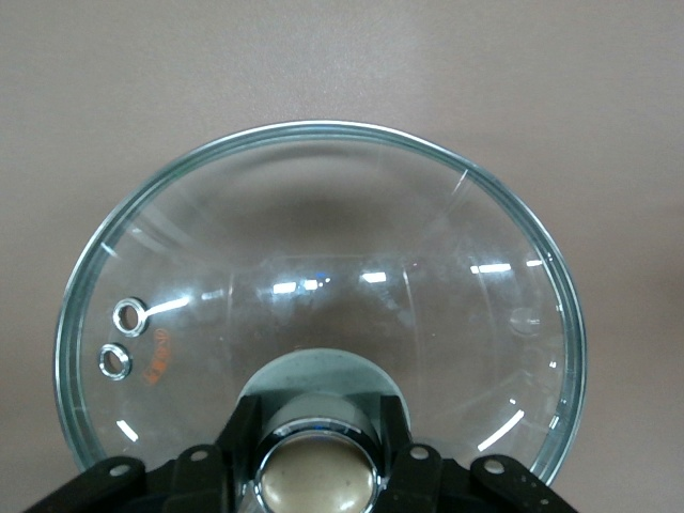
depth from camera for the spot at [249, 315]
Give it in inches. Around 9.1 inches
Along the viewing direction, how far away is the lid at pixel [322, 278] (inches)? Around 9.1 inches
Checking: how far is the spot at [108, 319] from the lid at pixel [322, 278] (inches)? Around 4.5 inches
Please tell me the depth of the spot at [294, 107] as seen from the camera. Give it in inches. Around 8.4 inches
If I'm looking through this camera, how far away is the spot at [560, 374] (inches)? Around 9.2 inches
